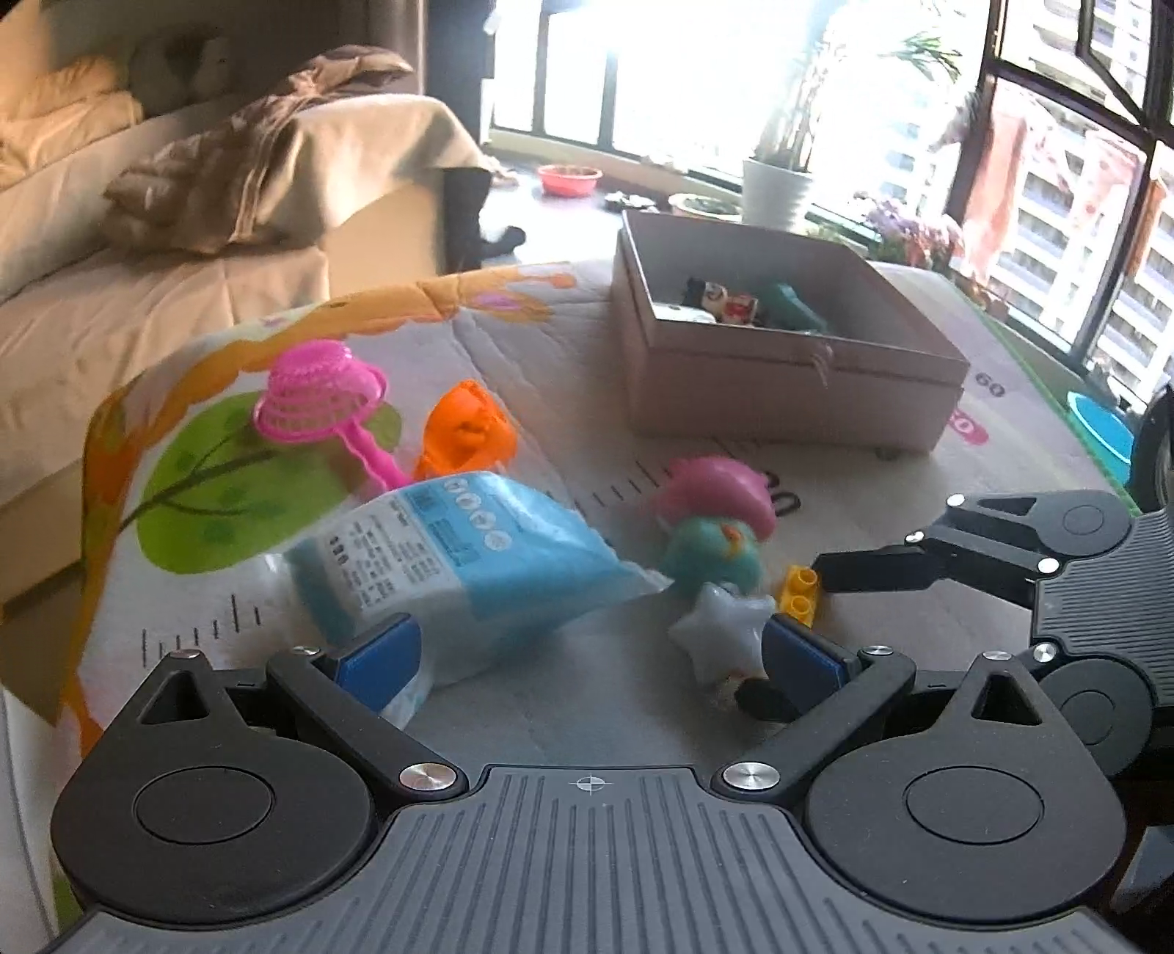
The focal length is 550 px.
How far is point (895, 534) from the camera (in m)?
0.25
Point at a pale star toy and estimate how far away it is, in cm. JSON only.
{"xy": [715, 630], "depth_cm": 18.4}
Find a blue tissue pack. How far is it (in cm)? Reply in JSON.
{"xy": [469, 557], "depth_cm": 16.5}
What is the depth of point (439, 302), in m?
0.38
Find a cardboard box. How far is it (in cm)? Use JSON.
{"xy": [793, 366], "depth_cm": 25.8}
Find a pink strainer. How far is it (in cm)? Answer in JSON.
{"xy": [316, 396], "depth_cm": 26.4}
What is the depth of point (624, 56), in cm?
237.6
